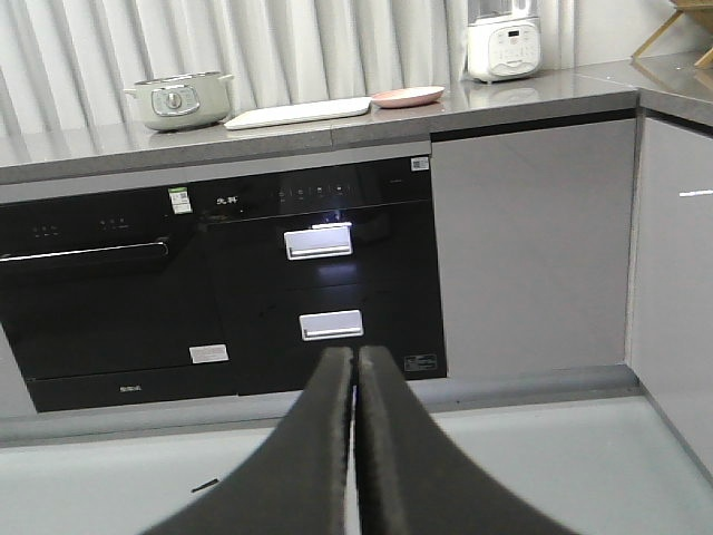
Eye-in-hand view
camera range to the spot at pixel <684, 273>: 1.12 m
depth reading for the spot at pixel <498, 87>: 1.54 m
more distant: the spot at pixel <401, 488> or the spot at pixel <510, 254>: the spot at pixel <510, 254>
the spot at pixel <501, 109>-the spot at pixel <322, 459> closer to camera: the spot at pixel <322, 459>
